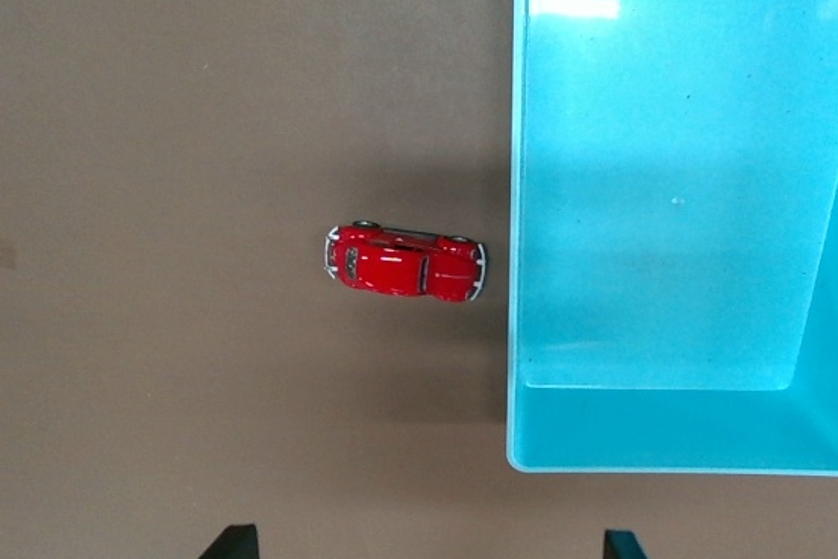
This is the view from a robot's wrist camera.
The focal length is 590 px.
If the blue box located at <735, 132> swapped spots with whatever lies at the centre of the frame, would the centre item head right or left?
Answer: right
Is a leftward sweep from the image centre the one that risks meeting the blue box located at <735, 132>?
Answer: no
Which way, right or left, would I slide the gripper in a photo edit to move it away from the toy?
Answer: right
